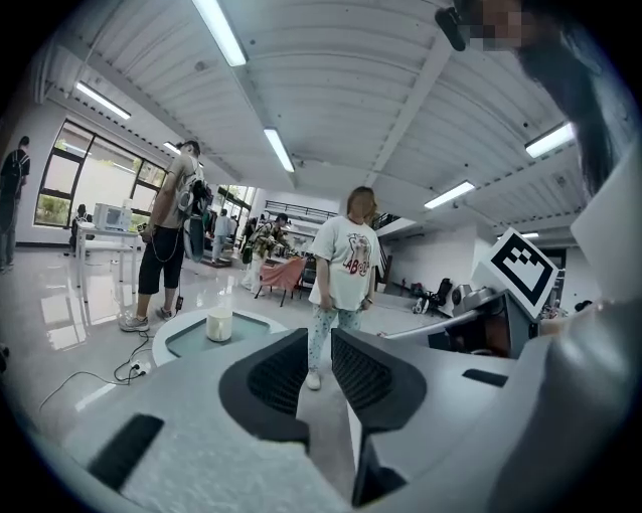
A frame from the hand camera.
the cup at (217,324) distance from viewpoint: 0.38 m
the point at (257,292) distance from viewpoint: 2.64 m
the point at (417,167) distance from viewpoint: 2.18 m
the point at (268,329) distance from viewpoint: 0.56 m
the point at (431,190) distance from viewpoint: 2.57 m
